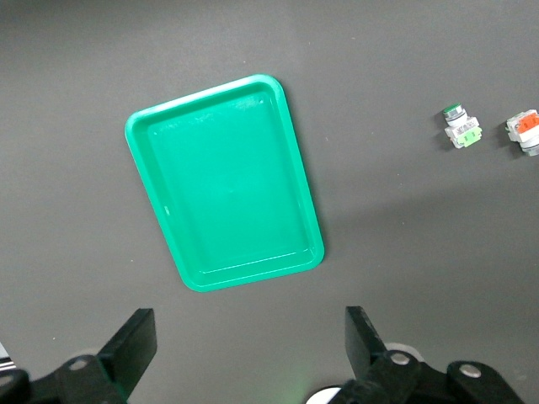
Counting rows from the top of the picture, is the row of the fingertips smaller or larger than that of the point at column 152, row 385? smaller
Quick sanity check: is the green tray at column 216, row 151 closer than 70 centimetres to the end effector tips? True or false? true
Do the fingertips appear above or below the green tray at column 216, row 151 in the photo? below
